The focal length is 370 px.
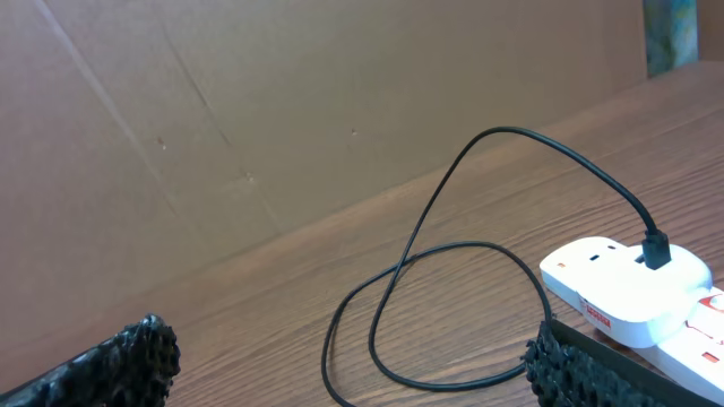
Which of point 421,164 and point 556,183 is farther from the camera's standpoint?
point 421,164

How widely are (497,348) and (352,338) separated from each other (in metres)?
0.139

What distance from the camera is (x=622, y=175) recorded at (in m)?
0.407

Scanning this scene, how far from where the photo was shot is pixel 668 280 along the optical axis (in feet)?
0.719

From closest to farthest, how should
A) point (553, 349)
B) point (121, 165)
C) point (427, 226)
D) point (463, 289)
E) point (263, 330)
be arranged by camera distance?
point (553, 349)
point (463, 289)
point (263, 330)
point (427, 226)
point (121, 165)

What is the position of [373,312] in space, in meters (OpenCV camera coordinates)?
(0.016, 0.116, 0.384)

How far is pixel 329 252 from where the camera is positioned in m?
0.531

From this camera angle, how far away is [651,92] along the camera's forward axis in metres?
0.547

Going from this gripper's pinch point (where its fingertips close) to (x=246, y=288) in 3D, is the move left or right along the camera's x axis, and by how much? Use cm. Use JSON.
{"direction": "left", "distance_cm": 16.6}

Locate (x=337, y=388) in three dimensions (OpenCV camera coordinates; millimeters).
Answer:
(-18, 164, 321)

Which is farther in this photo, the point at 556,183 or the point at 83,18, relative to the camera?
the point at 83,18

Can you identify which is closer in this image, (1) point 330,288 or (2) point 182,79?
(1) point 330,288

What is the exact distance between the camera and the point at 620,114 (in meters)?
0.529

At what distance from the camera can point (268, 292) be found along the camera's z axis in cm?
50.9

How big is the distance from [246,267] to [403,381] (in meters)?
0.382

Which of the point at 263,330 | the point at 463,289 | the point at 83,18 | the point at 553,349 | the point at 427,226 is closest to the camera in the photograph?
the point at 553,349

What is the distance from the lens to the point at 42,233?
64.4 cm

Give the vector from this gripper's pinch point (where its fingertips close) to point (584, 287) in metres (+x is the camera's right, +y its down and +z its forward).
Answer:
(0.154, 0.024, 0.154)

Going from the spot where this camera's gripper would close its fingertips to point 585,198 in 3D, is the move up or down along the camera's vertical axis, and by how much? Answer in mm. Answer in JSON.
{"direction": "up", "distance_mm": 39}

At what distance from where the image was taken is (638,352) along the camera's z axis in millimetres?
236

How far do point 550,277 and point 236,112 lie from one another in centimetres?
49.4

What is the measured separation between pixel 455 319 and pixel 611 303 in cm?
13.3

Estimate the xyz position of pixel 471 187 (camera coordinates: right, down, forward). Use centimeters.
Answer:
(16.1, -2.1, 52.6)

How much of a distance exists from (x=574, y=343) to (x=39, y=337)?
0.973 meters

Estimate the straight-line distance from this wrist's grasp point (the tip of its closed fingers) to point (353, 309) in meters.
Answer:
0.318

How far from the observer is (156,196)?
629mm

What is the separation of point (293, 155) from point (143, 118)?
243 mm
